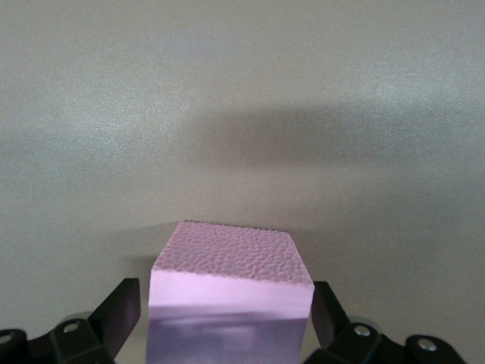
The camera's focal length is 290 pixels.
left/right distance from the fingertips to the pink block seen at 227,266
Answer in cm. Answer: right: 0.4
need the TCP aimed at the pink block seen at 227,266, camera frame up or down? Answer: up
